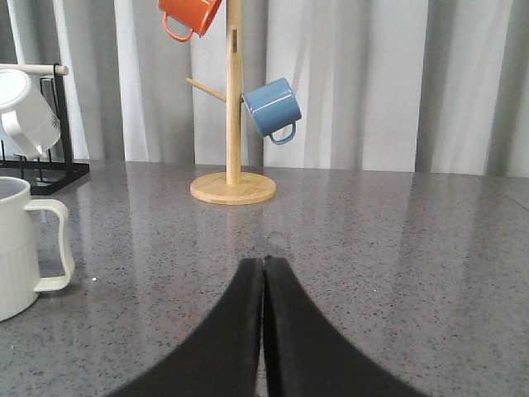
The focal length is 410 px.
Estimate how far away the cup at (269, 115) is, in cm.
58.4
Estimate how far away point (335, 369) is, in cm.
6.1
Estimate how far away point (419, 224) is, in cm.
52.0
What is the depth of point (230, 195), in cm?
57.8
